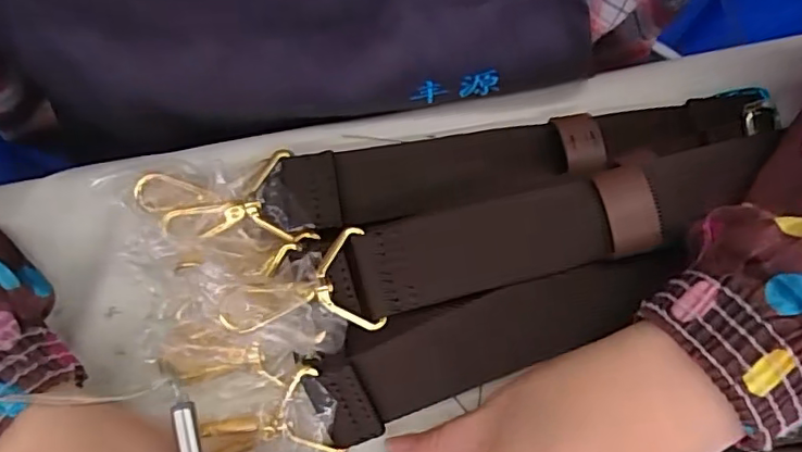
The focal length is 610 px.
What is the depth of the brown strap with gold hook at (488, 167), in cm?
27.0
